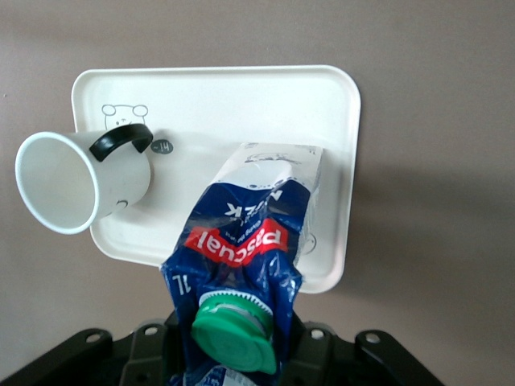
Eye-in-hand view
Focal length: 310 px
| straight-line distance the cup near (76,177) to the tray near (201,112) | 0.16 m. |
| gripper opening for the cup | 0.09 m. |
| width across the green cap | 0.03 m. |
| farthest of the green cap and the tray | The tray. |
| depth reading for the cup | 0.34 m. |
